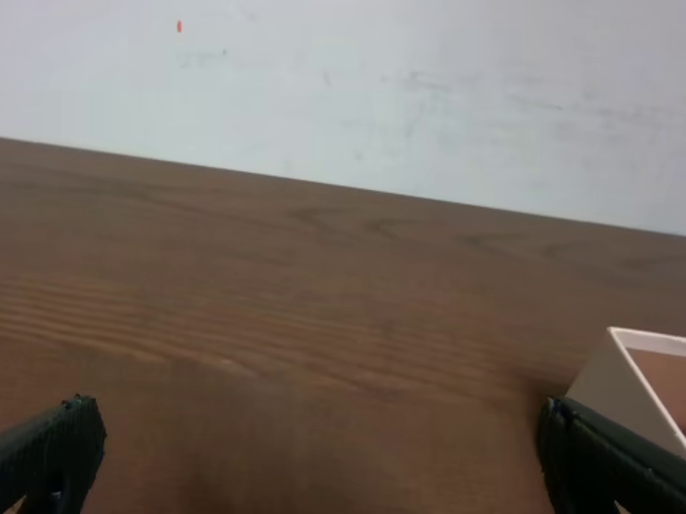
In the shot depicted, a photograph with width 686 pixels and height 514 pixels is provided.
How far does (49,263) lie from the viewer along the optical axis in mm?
381

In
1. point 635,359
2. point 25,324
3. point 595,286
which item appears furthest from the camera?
point 595,286

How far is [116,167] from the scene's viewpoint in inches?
21.99

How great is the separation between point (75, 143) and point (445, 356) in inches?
21.10

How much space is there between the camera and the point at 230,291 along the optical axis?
39.0cm

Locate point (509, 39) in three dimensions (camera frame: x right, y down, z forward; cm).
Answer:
(18.1, -23.9, 51.7)

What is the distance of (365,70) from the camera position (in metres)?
0.536

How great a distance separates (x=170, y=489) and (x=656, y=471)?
0.790 ft

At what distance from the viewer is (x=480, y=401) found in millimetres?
333

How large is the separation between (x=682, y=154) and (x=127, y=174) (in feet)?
2.214

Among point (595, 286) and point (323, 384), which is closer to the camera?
point (323, 384)

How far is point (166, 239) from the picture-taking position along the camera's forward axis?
0.443m

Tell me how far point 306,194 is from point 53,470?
50.6 centimetres

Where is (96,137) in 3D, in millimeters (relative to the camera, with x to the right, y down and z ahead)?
(-321, -155, 584)

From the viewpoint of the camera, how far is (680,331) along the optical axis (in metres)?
0.452

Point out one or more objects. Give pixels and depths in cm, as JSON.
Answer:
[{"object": "container", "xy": [633, 374], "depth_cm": 22.6}]

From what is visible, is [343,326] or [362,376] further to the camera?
[343,326]

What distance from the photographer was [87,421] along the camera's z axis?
3.51 inches
